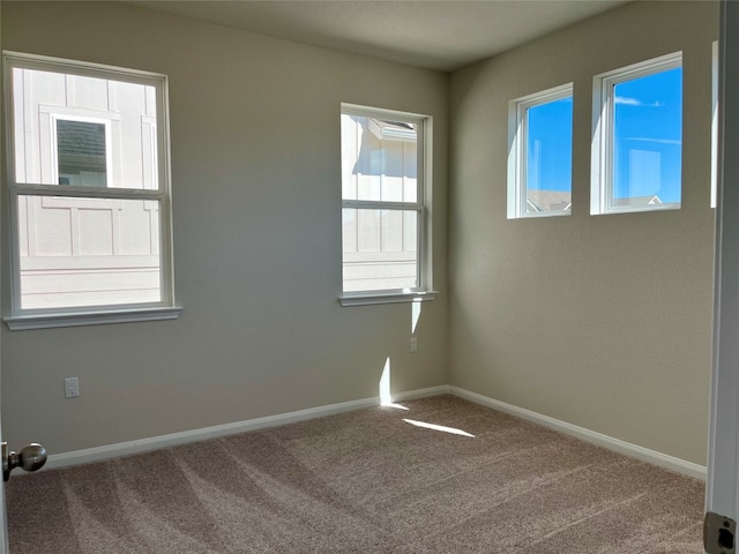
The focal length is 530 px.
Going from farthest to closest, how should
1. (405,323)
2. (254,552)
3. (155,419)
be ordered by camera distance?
(405,323) > (155,419) > (254,552)

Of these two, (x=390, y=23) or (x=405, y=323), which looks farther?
(x=405, y=323)

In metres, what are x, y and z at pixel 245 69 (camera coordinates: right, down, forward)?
(-0.81, -1.35, 3.49)

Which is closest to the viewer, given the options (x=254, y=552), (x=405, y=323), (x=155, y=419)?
(x=254, y=552)

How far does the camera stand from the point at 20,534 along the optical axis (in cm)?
231

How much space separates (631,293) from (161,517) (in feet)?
9.08

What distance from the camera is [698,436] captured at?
2846mm

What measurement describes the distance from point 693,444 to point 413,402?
1.96 meters

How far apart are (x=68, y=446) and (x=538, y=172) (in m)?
3.45

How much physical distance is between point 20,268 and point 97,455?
1153mm

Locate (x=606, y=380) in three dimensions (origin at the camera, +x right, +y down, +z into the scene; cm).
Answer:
(146, 64, 329)

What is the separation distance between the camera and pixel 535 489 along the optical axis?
2715 millimetres

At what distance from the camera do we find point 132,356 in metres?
3.21

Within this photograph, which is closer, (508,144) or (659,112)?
(659,112)

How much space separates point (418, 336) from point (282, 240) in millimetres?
1413

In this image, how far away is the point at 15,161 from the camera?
291 cm

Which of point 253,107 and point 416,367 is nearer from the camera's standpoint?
point 253,107

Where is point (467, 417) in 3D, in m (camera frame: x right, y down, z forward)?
(0.71, 1.02, 3.88)

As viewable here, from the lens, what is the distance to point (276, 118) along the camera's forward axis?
11.8 feet

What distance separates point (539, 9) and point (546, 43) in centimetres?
44

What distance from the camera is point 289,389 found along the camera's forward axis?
377cm

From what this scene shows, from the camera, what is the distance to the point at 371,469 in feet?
9.77

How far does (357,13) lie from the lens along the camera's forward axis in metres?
3.18
